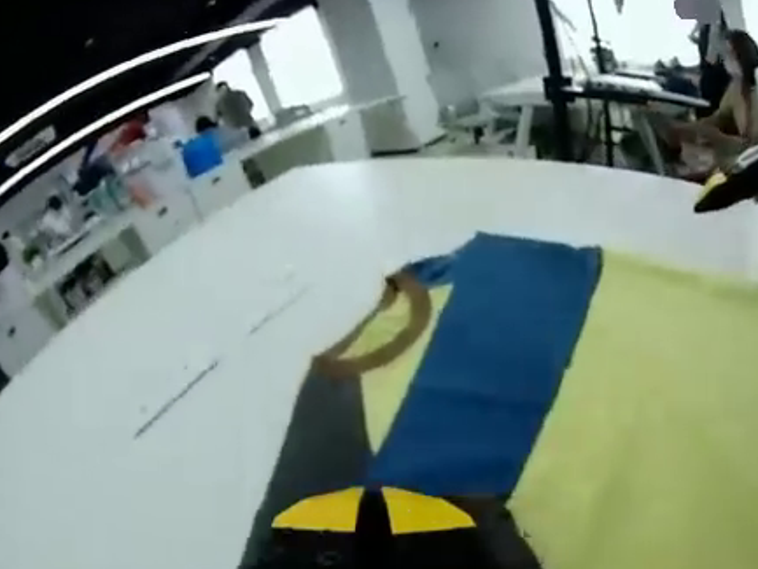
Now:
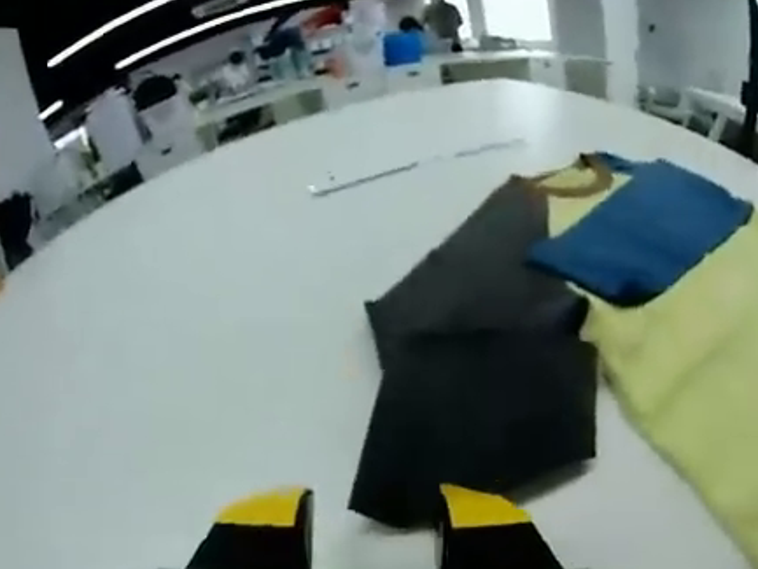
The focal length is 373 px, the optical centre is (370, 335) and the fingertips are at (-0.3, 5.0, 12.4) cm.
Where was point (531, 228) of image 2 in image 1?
[353, 444]
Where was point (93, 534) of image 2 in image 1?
out of view
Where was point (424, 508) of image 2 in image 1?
out of view
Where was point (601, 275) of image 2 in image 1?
[451, 481]
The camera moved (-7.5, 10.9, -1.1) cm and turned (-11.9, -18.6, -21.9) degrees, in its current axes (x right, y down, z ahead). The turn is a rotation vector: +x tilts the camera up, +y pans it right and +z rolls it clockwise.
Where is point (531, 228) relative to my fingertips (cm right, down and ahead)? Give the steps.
In image 1: (353, 444)
Lens distortion: too large to triangulate
Depth ≈ 25.8 cm
Right of the camera ≈ 12.3 cm
Down from the camera ≈ -8.2 cm
Offset = (right, down, depth) - fingertips = (12.3, -8.2, 25.8) - (-0.3, 5.0, 12.4) = (12.6, -13.2, 13.4) cm
Between the fingers? no
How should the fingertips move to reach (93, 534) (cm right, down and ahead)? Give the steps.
In image 1: out of view, so can't triangulate
Depth ≈ 14.7 cm
Right of the camera ≈ -16.1 cm
Down from the camera ≈ 11.6 cm
Offset = (right, down, depth) - fingertips = (-16.1, 11.6, 14.7) - (-0.3, 5.0, 12.4) = (-15.8, 6.6, 2.3) cm
Between the fingers? no
